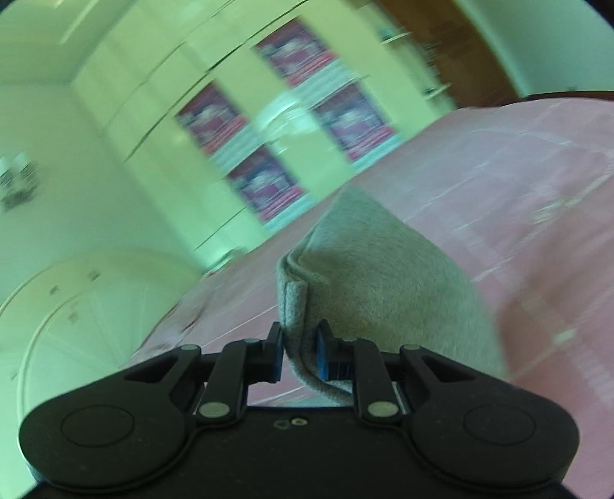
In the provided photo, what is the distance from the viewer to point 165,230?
1.982 meters

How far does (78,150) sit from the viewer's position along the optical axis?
1468 mm

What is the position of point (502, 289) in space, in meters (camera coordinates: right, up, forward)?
(0.198, -0.026, 0.233)

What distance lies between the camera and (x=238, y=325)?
70.3 cm

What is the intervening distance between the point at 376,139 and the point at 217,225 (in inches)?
51.13

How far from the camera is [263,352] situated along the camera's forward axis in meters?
0.101

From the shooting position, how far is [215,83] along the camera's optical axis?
5.430ft

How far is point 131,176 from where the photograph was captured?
1917mm

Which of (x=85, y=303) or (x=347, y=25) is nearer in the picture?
(x=85, y=303)

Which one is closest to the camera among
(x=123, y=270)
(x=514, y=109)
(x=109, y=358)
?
(x=514, y=109)

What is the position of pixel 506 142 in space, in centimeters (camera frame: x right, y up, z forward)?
(43.1, 25.3, 45.5)

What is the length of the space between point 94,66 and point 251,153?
170.0 cm

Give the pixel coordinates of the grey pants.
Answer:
(376, 276)

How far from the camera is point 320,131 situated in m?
1.776

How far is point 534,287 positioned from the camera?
0.201m

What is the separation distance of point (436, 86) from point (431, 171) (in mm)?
1829

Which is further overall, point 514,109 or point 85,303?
point 85,303

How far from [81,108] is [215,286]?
2058 mm
